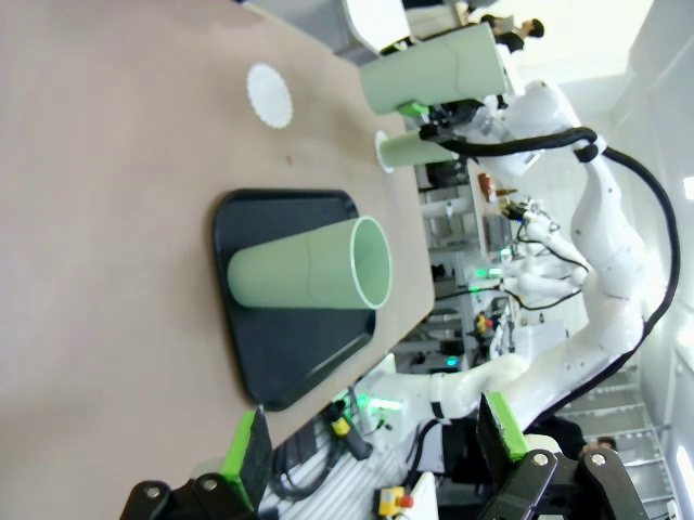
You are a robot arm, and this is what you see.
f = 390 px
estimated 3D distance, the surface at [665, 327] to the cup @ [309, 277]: 4.92 m
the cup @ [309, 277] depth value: 0.35 m
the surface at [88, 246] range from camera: 0.27 m
